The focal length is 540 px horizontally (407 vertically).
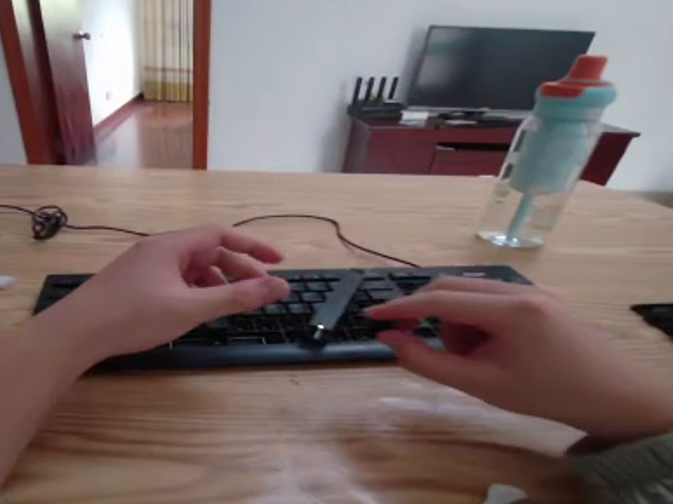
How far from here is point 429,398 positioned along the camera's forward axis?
353mm

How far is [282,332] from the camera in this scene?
38.5 cm

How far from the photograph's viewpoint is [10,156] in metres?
2.369

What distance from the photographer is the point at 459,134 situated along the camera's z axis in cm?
261.5

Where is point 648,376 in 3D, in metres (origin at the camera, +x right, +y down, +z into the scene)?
(0.140, 0.077, 0.273)

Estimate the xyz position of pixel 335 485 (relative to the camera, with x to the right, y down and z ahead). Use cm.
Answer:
(0.0, 16.1, 27.1)

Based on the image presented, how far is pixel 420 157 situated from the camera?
8.314 feet

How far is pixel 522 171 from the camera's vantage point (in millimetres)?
627

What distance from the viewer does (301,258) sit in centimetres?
55.3

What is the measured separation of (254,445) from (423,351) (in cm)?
11.6

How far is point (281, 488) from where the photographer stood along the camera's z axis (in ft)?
0.848

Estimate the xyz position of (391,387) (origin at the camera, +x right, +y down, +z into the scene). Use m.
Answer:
(0.036, 0.118, 0.359)

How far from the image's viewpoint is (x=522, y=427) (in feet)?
1.114
